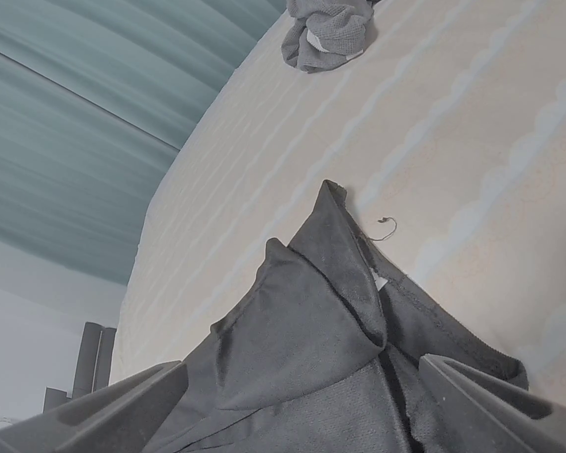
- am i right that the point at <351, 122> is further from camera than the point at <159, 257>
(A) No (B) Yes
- (A) No
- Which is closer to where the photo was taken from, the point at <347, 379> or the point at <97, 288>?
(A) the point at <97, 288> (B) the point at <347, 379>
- (B) the point at <347, 379>
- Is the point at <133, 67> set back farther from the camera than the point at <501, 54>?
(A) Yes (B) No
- (A) Yes
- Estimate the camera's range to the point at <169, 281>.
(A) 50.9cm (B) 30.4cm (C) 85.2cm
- (A) 50.9cm
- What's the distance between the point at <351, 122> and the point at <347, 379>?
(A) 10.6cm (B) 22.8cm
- (B) 22.8cm
